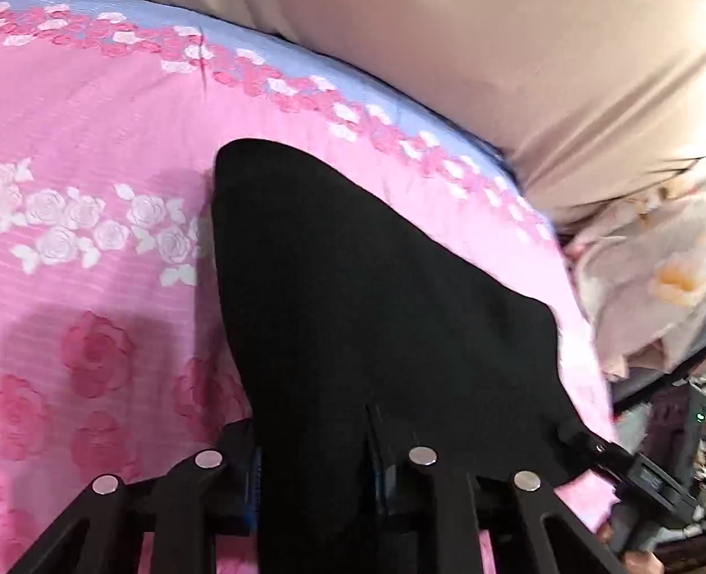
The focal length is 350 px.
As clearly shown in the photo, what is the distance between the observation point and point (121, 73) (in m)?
0.21

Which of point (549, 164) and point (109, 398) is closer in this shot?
point (109, 398)

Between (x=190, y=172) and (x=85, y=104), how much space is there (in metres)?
0.11

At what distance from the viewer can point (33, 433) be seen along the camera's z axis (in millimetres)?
87

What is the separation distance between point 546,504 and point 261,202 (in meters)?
0.18

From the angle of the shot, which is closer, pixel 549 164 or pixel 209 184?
pixel 209 184

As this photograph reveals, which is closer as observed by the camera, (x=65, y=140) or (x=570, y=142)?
(x=65, y=140)

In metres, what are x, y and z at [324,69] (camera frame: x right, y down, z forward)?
(-0.031, -0.308, 0.429)

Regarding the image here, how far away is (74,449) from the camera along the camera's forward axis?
0.10 meters

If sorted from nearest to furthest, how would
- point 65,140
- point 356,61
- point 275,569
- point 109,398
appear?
point 275,569 → point 109,398 → point 65,140 → point 356,61

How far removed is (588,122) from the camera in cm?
47.7

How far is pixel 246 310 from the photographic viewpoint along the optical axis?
0.15m

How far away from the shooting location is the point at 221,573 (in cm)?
10.3

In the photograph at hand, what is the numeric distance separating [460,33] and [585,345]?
0.54 m

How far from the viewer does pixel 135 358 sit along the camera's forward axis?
132mm

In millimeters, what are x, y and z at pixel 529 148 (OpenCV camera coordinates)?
(340, -261, 572)

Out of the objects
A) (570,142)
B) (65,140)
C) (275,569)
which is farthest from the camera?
(570,142)

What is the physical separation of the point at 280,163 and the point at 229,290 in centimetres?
9.3

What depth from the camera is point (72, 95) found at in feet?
0.56

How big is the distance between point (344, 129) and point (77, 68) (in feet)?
0.94

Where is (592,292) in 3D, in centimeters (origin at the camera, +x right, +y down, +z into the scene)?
(51.4, 0.6, 62.4)

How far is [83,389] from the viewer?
111mm

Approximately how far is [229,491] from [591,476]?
1.609 ft
